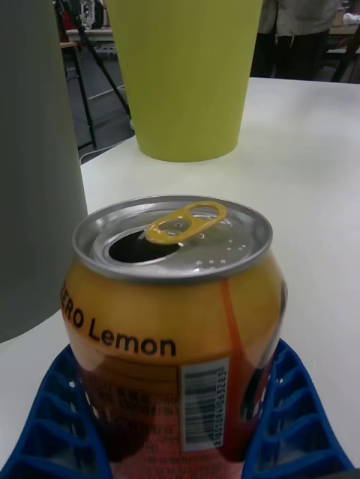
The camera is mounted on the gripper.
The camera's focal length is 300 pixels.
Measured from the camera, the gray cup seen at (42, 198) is 17.5cm away.
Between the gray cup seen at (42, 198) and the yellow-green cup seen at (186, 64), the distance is 25.1cm.
